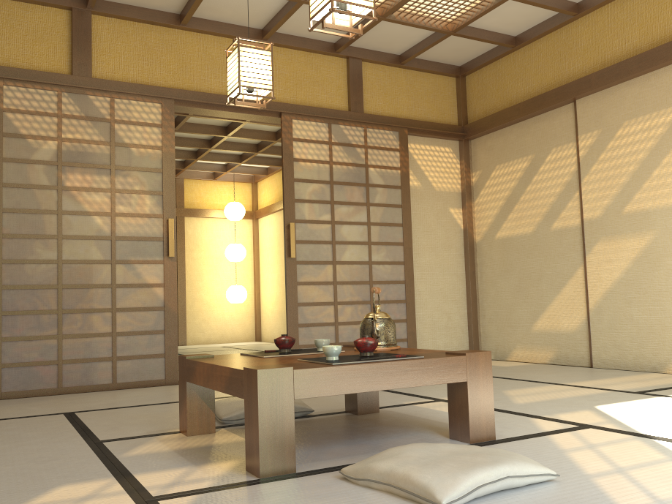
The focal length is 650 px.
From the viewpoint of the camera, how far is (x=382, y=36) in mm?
5908

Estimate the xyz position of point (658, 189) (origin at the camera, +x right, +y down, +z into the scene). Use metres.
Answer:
(2.38, -0.46, 4.79)

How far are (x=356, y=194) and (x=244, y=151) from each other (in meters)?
4.08

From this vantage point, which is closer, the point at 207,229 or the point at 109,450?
the point at 109,450

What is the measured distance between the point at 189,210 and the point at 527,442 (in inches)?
373

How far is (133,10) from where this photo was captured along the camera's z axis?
16.9ft

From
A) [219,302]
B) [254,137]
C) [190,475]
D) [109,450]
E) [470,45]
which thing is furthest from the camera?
[219,302]

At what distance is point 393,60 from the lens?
249 inches

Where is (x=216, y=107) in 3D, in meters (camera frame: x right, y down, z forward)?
(-0.99, -1.20, 5.42)

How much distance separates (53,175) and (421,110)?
3522 mm

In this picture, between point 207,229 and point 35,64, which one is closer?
point 35,64

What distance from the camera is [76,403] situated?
4.08 m

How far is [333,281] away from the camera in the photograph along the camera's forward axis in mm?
5748

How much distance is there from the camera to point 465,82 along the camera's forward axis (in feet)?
22.1

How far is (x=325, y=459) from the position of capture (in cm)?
234

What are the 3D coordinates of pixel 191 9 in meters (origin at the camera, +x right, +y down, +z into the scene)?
(-1.12, -1.89, 5.07)

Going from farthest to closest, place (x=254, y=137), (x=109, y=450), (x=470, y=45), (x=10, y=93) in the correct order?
1. (x=254, y=137)
2. (x=470, y=45)
3. (x=10, y=93)
4. (x=109, y=450)

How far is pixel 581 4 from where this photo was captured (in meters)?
5.34

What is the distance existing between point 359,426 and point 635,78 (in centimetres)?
366

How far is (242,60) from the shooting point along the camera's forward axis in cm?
383

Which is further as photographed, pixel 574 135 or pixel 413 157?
pixel 413 157

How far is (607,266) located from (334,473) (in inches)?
149

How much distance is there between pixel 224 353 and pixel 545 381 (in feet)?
16.6
